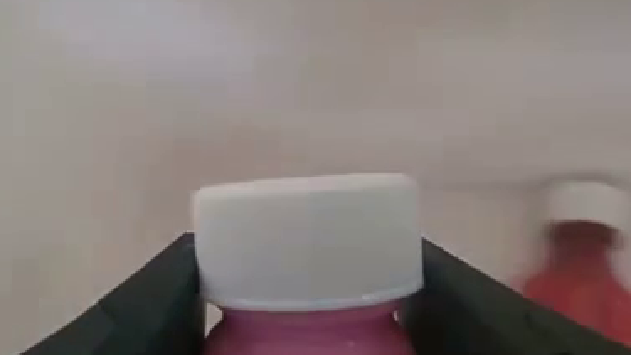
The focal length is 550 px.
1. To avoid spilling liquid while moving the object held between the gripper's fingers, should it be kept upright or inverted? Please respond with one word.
Upright
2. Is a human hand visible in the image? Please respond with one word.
No
3. Please report the distance between the lens and the small red bottle @ [583, 280]. Roughly is fine.
Relative to the camera, the small red bottle @ [583, 280] sits at a depth of 220 millimetres.
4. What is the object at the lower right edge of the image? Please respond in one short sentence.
It is a blurry red bottle with a white cap.
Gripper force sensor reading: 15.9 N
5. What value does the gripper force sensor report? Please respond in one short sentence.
The gripper force sensor reports 15.9 N.
